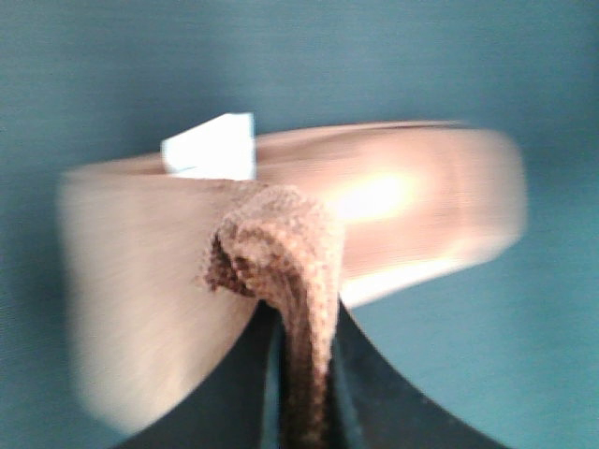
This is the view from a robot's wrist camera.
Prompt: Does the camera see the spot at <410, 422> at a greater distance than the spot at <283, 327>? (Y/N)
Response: N

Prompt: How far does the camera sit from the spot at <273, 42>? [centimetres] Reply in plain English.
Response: Maybe 23.8 centimetres.

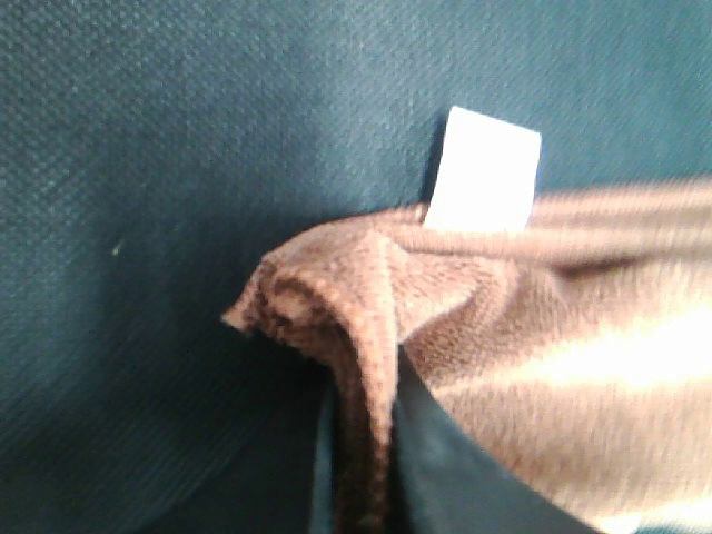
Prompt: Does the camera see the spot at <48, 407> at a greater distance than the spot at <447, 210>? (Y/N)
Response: N

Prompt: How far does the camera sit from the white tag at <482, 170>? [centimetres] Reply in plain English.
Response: Maybe 12.7 centimetres.

